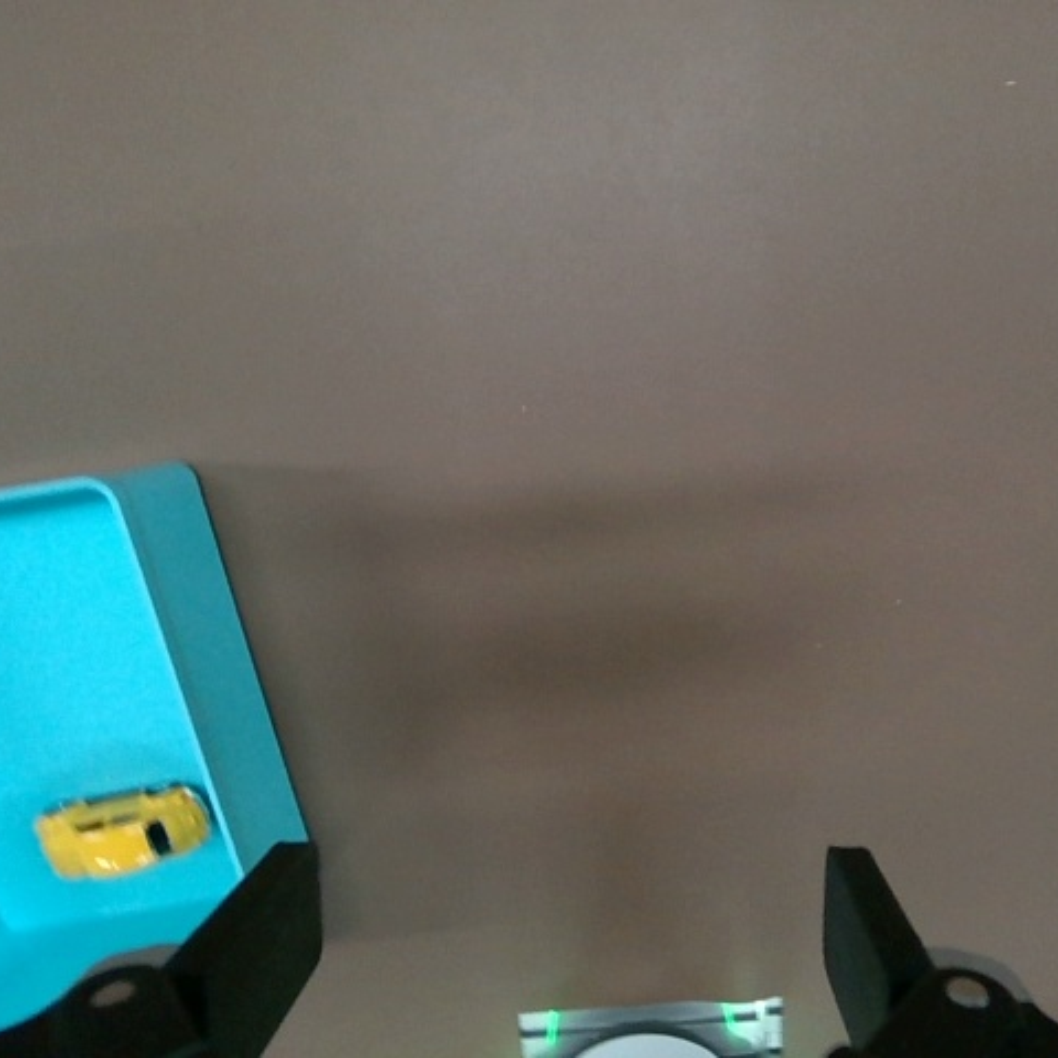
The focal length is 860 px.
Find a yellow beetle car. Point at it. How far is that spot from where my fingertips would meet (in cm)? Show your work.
Where the fingertips would meet: at (576, 861), depth: about 16.4 cm
Yellow beetle car: at (124, 834), depth: about 53.6 cm
Forward = object depth - fingertip depth = 53.6 - 16.4 = 37.2 cm
Right of the fingertips: about -31.0 cm
Down from the fingertips: about 12.5 cm
Distance = sqrt(forward^2 + right^2 + down^2) = sqrt(37.2^2 + (-31.0)^2 + 12.5^2) = 50.0 cm
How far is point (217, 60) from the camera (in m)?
0.451
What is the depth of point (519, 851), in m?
0.592
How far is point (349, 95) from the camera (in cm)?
45.8
